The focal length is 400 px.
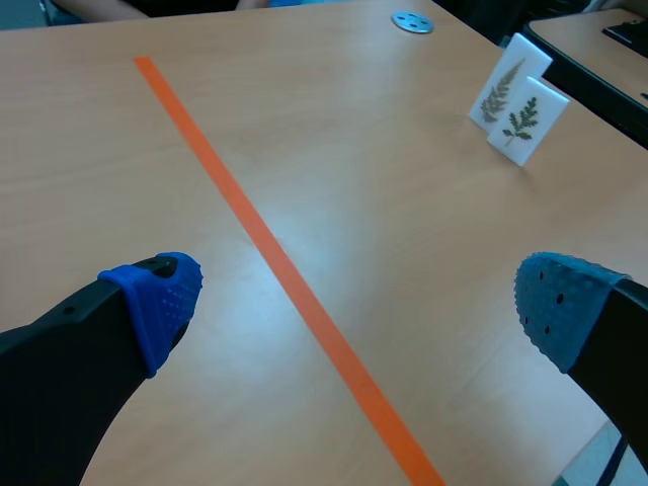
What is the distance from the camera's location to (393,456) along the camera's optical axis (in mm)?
271

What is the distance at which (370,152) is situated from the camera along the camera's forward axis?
18.19 inches

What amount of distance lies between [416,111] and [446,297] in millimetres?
287

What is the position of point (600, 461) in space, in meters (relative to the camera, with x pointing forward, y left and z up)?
(0.300, -0.208, -0.160)

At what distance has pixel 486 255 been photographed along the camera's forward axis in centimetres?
40.0

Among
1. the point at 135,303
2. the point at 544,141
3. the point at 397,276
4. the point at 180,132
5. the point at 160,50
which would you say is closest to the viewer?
the point at 135,303

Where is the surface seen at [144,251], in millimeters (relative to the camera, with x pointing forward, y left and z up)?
(329, 152, 0)

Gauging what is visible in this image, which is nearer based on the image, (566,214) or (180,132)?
(180,132)

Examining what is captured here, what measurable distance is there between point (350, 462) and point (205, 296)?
0.533 feet

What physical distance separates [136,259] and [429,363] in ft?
0.826

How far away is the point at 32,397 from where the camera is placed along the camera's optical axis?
0.207 feet

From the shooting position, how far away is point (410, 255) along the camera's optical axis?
1.249ft

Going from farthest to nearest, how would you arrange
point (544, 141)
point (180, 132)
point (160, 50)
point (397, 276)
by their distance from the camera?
point (544, 141)
point (160, 50)
point (180, 132)
point (397, 276)

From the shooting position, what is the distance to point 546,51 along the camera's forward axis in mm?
762

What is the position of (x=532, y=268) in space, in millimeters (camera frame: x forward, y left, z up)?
(103, -53, -5)

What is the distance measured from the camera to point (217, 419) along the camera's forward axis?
0.264m

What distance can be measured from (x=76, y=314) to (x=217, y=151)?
36.6 cm

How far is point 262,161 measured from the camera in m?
0.420

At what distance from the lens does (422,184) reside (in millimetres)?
446

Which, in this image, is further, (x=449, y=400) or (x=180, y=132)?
(x=180, y=132)

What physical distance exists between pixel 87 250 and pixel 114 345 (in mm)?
282

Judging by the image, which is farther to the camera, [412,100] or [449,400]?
[412,100]

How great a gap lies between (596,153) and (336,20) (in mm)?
450
